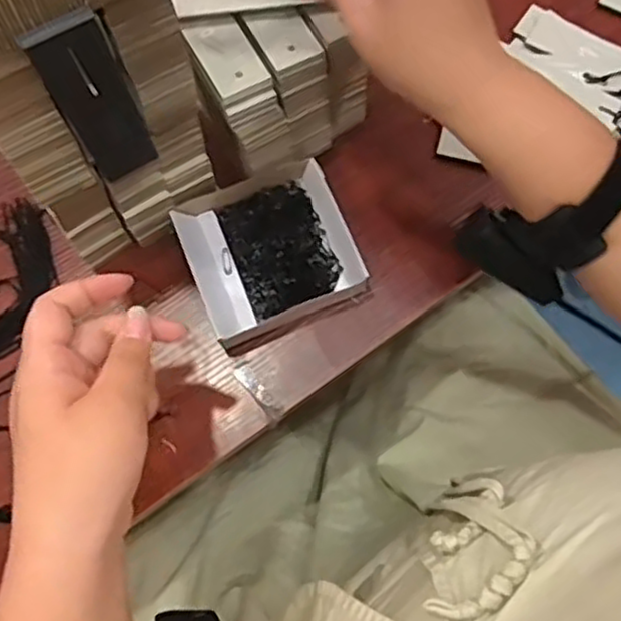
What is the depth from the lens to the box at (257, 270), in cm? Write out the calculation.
Edge pixels: (195, 285), (345, 222)
Actual size parallel to the image plane ≈ 11.0 cm
Size in pixels = √((345 − 195)² + (285 − 222)²) = 163 px
Focal length ≈ 720 px
Distance = focal length × actual size / size in pixels = 720 × 11.0 / 163 = 48.6 cm
